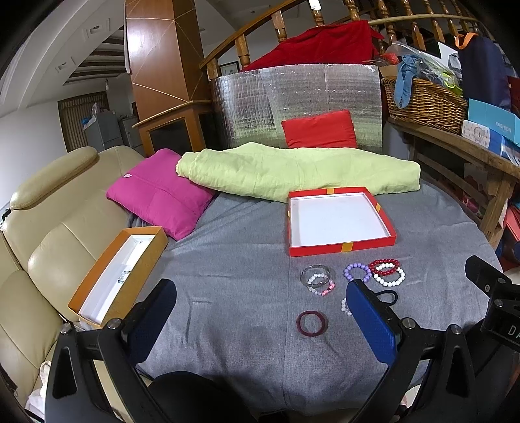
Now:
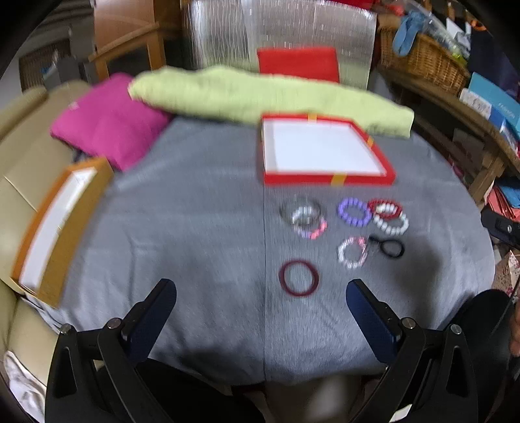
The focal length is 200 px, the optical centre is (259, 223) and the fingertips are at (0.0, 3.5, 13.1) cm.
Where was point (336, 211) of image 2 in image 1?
[342, 274]
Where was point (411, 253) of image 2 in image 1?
[405, 299]
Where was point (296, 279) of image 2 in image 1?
[309, 324]
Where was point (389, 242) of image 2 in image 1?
[385, 293]
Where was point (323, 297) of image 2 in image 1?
[328, 336]
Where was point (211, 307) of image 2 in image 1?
[247, 343]
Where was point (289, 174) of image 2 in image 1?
[308, 247]
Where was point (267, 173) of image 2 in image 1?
[292, 249]
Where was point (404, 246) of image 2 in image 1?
[398, 294]
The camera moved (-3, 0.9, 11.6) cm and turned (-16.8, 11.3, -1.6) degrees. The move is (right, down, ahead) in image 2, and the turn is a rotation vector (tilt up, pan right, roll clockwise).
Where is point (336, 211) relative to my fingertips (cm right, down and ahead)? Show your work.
Match in image 1: (342, 274)
Lens distortion: too large to triangulate
Depth by eye ≈ 30.0 cm
Right of the camera ≈ 12.2 cm
Down from the camera ≈ -2.0 cm
From the fingertips = (right, down, depth) - fingertips = (12.2, -2.0, 30.0) - (0.0, 3.5, 13.1) = (12.2, -5.5, 16.9) cm
Between the fingers? no
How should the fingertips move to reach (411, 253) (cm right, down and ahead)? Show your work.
Match in image 1: (405, 299)
Lens distortion: large, but it mostly cancels out here
With the camera's turn undone = (405, 299) rotated by (16.8, -11.3, 1.6) degrees = (344, 235)
Shift in x = 344 - 411 = -67 px
Pixels from centre = 344 - 259 = 85 px
Depth = (focal length · move right - pixels from centre · move ahead) / shift = (200 · (-3) - 85 · 11.6) / (-67) = (-600 - 986) / (-67) = -1586 / (-67) = 23.7 cm
Right of the camera ≈ 23.2 cm
Down from the camera ≈ 4.6 cm
From the fingertips = (right, down, depth) - fingertips = (23.2, 4.6, 23.7) - (0.0, 3.5, 13.1) = (23.2, 1.1, 10.6) cm
Between the fingers? no
